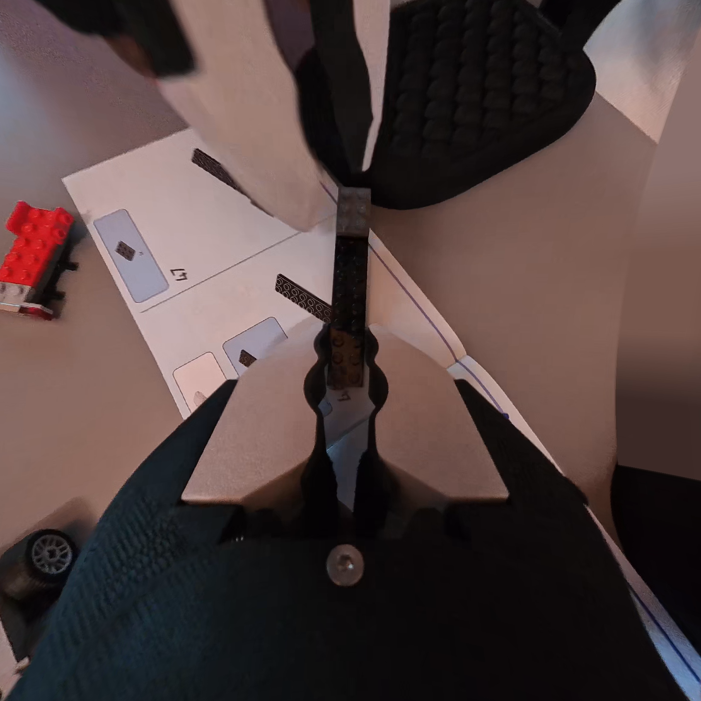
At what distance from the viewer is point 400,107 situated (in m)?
0.17

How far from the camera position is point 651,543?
0.12 meters

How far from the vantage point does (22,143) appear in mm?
173

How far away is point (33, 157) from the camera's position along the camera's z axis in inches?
6.73

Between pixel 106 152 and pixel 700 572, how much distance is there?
1.105 ft

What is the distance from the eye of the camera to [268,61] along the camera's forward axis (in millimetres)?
71

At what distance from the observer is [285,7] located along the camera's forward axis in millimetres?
213

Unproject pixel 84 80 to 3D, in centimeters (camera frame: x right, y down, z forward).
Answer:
(-16.1, -16.4, 18.9)

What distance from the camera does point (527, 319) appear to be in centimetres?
16.2

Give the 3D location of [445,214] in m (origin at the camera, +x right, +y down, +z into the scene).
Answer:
(0.054, -0.077, 0.177)

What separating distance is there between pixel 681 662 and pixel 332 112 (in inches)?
11.45

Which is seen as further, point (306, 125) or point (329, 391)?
point (306, 125)

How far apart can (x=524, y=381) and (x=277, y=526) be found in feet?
0.45

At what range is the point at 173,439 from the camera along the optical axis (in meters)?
0.07

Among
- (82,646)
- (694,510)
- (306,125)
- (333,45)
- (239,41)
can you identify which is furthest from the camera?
(306,125)

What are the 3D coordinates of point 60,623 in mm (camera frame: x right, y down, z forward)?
(-43, 41, 46)

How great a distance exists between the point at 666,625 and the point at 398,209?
21.9cm

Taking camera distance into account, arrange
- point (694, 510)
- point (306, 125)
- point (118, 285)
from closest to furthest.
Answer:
1. point (694, 510)
2. point (118, 285)
3. point (306, 125)

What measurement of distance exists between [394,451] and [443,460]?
0.01m

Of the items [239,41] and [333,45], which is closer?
[239,41]

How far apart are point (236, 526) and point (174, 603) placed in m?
0.02

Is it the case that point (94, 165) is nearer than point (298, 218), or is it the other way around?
point (298, 218)

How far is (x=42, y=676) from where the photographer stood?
0.04m
